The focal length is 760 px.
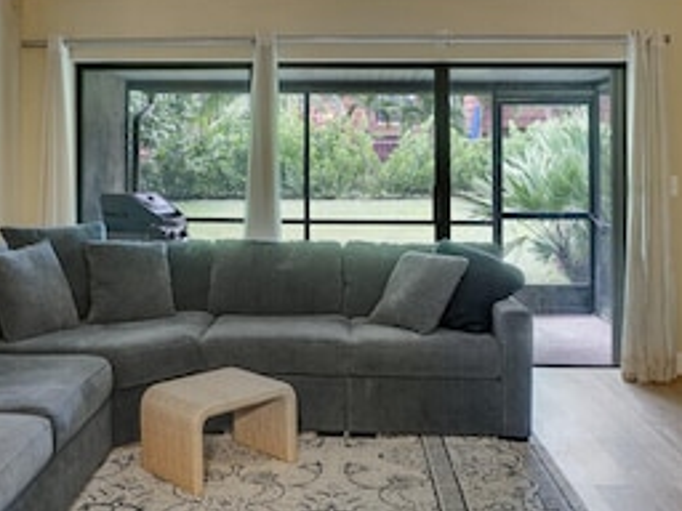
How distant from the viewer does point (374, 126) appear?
15.6 feet

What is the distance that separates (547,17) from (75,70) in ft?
9.81

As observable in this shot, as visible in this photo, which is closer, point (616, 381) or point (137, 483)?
point (137, 483)

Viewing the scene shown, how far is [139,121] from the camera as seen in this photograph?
4.80 metres

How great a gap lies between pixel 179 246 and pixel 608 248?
8.72 ft

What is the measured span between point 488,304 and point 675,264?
155 centimetres

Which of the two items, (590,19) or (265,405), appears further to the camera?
(590,19)

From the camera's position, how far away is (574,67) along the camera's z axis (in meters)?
4.72

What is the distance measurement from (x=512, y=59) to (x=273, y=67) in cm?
148

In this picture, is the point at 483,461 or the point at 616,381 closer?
the point at 483,461

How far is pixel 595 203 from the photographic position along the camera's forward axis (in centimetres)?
491

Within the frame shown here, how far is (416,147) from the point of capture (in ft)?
15.6

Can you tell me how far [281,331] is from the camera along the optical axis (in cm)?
376

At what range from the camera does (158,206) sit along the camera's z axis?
183 inches

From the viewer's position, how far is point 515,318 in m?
3.64

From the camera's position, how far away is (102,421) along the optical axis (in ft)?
10.6

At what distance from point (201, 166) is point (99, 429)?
205cm

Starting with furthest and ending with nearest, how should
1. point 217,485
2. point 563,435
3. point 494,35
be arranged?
point 494,35 > point 563,435 > point 217,485

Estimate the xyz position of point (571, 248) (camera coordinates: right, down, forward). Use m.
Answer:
(1.46, -0.07, 4.98)

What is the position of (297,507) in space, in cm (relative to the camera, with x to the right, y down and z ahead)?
(-17, 90, 292)

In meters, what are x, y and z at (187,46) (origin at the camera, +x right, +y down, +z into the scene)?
(-0.96, -1.31, 4.53)

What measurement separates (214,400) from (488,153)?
255cm

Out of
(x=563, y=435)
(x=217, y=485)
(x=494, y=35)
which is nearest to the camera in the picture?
(x=217, y=485)
